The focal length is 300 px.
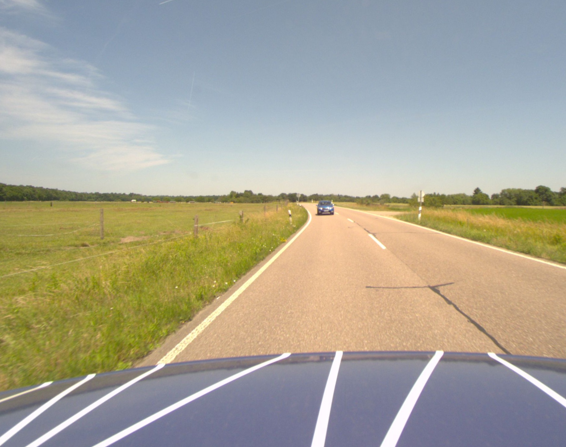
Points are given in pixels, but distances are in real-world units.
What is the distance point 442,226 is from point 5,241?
70.7 ft

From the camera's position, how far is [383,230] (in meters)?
14.9

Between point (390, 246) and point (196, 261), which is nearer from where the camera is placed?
point (196, 261)

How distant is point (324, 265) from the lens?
7734mm

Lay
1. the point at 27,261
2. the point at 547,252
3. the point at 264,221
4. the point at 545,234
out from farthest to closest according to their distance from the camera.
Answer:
the point at 264,221
the point at 27,261
the point at 545,234
the point at 547,252

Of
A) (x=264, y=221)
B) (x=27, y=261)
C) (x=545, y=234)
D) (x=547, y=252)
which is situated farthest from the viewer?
(x=264, y=221)

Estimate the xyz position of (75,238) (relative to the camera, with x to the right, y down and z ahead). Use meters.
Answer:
(-9.51, 0.64, 16.37)

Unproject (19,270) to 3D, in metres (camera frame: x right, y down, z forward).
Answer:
(-7.60, 1.33, 10.64)

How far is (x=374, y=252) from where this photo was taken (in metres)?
8.97

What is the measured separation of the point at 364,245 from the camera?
1038cm

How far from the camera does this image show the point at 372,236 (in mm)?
12892

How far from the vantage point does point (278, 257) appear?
926cm

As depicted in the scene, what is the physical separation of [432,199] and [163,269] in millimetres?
75492

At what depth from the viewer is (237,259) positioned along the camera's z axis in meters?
8.65

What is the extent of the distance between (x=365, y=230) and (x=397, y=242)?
14.2ft

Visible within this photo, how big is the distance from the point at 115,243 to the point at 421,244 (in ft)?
46.9

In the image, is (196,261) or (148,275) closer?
(148,275)

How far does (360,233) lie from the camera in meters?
14.0

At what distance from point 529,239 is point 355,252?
21.8ft

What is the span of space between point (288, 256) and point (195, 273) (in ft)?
9.16

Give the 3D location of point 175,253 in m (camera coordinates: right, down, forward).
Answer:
(-2.72, 0.77, 8.65)

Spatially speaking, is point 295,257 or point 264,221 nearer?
point 295,257

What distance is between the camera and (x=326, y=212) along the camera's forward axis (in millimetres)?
31016
